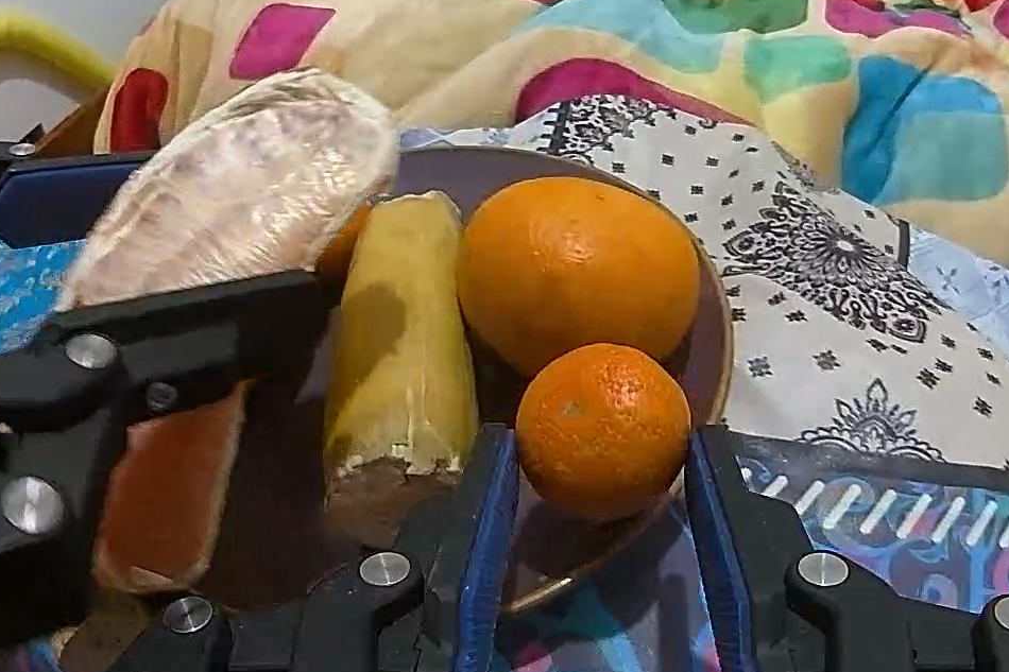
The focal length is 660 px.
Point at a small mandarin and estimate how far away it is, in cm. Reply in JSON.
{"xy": [601, 427], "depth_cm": 11.1}
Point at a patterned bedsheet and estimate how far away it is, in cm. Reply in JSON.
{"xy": [879, 327], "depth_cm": 20.7}
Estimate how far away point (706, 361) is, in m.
0.17
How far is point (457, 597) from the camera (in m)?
0.07
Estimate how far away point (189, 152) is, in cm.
11.4
